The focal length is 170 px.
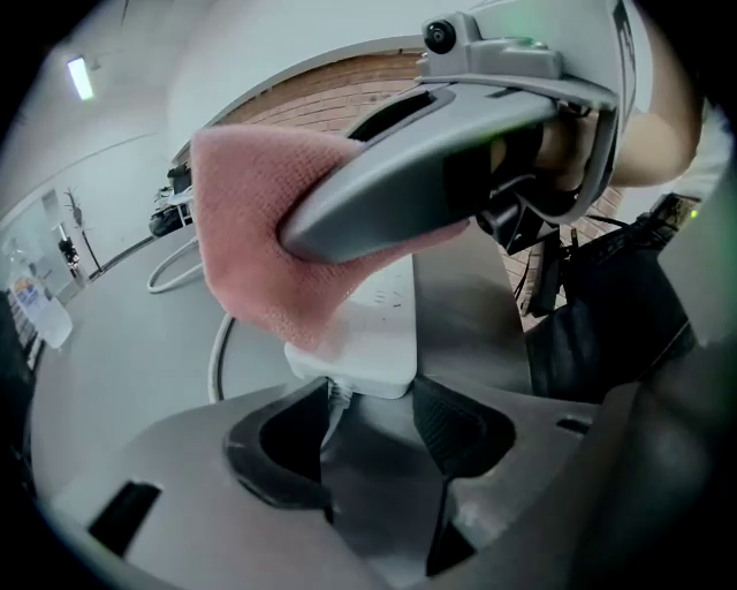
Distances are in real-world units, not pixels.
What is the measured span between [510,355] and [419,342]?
3.79 inches

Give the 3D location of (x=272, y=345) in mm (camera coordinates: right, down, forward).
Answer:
(-81, 44, 132)

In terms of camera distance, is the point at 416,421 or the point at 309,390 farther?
the point at 416,421

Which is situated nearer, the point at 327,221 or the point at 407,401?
the point at 327,221

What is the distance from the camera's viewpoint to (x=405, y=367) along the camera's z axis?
3.87 inches

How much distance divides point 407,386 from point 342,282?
73 mm

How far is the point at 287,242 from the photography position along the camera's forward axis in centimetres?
7.2

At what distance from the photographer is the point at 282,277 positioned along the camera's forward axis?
0.274 ft

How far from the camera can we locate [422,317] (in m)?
0.17

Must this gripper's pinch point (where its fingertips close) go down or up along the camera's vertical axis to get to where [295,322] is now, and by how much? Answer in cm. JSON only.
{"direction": "up", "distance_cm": 3.6}

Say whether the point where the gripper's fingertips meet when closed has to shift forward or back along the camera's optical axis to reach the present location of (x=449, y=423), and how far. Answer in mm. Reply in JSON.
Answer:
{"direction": "back", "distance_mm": 64}

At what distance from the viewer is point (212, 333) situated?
0.13 meters

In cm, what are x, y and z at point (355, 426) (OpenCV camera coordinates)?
(-0.9, 8.4, 9.3)

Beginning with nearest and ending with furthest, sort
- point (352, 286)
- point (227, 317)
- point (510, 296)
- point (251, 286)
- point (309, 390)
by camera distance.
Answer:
point (309, 390) → point (251, 286) → point (352, 286) → point (227, 317) → point (510, 296)

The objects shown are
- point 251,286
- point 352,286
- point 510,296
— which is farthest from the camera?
point 510,296

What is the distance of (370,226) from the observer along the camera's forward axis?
0.204 feet

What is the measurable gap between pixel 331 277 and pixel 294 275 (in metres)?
0.02

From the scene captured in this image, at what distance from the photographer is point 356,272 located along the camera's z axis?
10.1 centimetres

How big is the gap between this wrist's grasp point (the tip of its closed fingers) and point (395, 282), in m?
0.08

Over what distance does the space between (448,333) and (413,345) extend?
0.07 m

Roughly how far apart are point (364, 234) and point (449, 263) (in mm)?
248

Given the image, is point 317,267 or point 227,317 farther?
point 227,317

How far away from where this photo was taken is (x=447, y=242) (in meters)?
0.35

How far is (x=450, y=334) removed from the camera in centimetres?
15.6

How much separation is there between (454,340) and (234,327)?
20.8 cm

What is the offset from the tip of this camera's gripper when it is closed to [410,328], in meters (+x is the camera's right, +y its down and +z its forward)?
(0.021, -0.028, 0.011)

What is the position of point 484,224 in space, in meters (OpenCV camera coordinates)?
(0.083, -0.050, 0.108)
